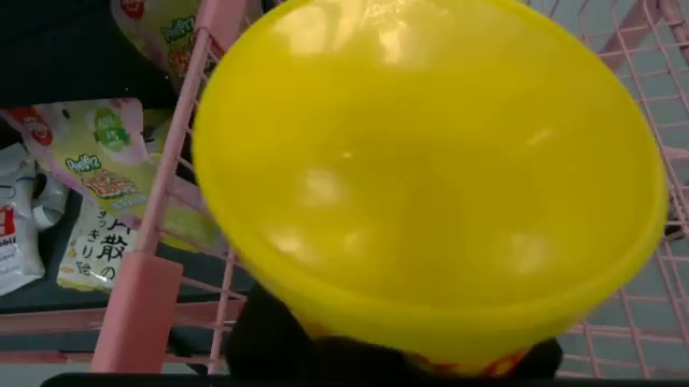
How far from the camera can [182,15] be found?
333mm

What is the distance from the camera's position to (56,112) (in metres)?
0.289

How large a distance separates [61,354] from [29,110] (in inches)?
36.95

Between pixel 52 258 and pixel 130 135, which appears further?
pixel 52 258

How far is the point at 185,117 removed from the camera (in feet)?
0.663

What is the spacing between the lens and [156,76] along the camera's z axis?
1.381 feet

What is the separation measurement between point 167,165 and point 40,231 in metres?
0.510

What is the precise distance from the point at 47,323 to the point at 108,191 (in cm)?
29.2

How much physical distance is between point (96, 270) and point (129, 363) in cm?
36.0

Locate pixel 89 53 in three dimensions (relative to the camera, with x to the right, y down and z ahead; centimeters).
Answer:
(-30.5, -17.2, 42.6)

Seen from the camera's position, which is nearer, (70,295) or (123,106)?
(123,106)

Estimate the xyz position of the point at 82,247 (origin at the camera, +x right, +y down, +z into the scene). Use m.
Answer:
(-0.332, 0.069, 0.451)

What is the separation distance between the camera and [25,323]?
0.498m

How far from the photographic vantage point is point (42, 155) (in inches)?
12.91

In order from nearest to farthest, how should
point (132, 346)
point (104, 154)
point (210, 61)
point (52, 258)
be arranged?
1. point (132, 346)
2. point (210, 61)
3. point (104, 154)
4. point (52, 258)

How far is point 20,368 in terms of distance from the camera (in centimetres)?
101.5

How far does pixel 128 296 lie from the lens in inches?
6.11

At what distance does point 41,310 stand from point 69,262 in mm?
90

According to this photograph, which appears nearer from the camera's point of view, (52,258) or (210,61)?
(210,61)

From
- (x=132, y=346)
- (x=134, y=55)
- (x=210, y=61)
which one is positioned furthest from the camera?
(x=134, y=55)

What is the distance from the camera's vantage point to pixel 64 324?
0.476 meters

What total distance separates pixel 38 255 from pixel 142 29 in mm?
370

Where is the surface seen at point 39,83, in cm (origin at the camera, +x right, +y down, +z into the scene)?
(-40.6, -15.0, 47.3)
